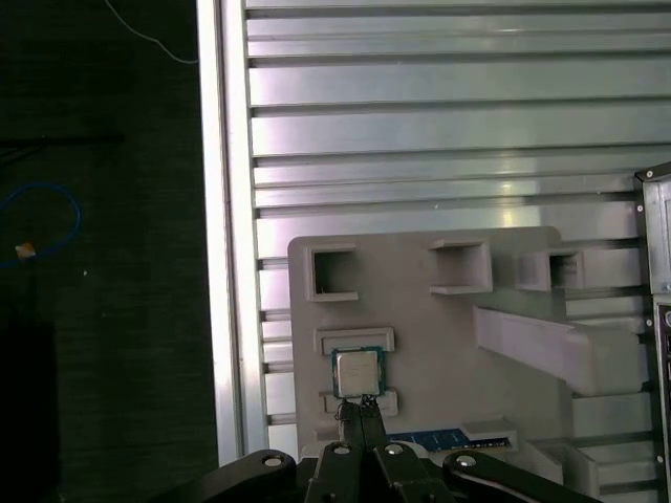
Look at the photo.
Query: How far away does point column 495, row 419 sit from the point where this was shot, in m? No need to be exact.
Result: Point column 495, row 419 sits about 0.32 m away.
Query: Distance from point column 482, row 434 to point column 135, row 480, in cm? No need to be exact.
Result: I'd say 116 cm.
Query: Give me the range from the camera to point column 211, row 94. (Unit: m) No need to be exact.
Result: I'd estimate 0.32 m.
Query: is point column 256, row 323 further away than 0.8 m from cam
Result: no
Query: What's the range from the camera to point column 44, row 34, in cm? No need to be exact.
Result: Roughly 116 cm from the viewpoint.
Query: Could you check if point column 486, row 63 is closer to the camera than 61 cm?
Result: yes
